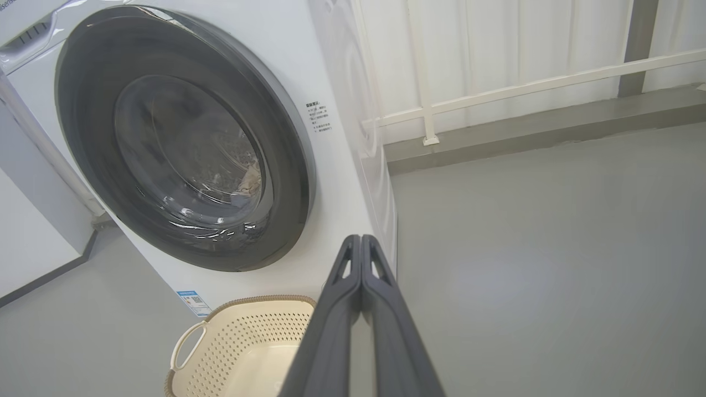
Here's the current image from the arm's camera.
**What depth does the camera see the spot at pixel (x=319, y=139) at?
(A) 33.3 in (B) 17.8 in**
B

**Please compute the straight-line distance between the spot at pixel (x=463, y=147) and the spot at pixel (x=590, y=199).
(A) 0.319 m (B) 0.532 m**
B

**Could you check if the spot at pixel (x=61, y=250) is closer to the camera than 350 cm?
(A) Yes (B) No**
A

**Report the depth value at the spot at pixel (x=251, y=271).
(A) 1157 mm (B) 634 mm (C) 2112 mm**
B

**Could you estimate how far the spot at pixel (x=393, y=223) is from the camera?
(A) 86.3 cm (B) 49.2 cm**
A

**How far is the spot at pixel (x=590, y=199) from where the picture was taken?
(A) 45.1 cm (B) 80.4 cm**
B

